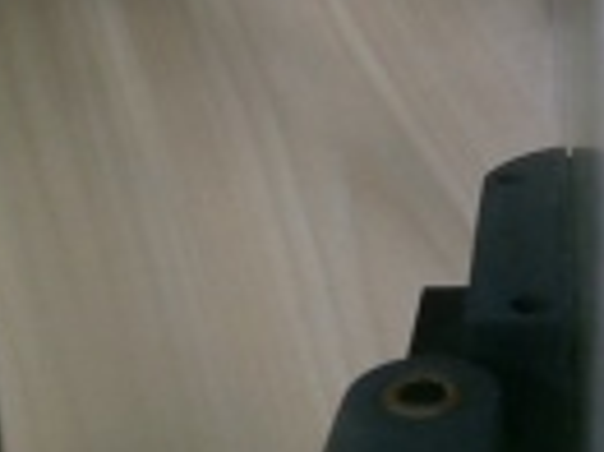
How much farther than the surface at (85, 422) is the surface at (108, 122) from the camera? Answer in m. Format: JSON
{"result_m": 0.042}
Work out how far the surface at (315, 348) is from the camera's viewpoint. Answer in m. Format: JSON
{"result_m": 0.175}
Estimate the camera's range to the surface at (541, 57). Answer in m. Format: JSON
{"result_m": 0.199}
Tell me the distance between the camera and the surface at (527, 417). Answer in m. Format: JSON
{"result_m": 0.078}
